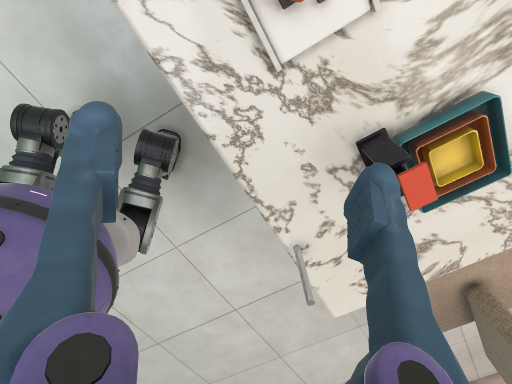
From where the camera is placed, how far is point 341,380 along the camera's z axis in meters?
2.395

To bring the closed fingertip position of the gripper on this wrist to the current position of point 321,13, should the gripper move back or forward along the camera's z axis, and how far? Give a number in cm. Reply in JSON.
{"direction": "forward", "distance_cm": 33.5}

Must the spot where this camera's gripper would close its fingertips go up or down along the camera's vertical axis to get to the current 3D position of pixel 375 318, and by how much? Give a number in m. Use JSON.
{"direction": "down", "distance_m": 0.050}

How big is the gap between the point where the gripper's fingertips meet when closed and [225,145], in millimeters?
454

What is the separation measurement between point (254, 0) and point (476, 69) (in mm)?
400

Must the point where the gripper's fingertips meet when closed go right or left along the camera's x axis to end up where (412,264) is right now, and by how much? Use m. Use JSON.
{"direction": "right", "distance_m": 0.054}

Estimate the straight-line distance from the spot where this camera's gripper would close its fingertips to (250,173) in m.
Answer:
0.478

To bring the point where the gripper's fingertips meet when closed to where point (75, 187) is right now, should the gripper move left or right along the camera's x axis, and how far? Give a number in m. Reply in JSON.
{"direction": "left", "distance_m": 0.044}

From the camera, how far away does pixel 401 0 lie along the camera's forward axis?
476 millimetres

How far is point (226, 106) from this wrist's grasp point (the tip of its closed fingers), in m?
0.434

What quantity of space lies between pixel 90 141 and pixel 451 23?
598mm

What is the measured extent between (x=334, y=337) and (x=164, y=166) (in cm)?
176.5

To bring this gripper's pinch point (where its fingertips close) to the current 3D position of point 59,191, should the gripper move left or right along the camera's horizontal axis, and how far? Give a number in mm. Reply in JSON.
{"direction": "left", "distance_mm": 47}

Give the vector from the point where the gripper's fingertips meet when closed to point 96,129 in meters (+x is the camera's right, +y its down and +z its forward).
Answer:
(-0.049, -0.008, -0.031)

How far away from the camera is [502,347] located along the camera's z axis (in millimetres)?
1037

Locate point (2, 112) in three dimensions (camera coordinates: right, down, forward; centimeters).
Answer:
(-102.4, -32.1, 124.2)

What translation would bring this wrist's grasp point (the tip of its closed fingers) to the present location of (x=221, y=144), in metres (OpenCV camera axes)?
(-0.060, -0.076, 0.444)

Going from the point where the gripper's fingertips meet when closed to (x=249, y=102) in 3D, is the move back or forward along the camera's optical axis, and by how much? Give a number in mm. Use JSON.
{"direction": "forward", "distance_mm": 407}

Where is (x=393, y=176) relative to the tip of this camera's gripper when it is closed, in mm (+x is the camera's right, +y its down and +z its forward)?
(62, 7, -6)

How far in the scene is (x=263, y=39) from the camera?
1.564 feet
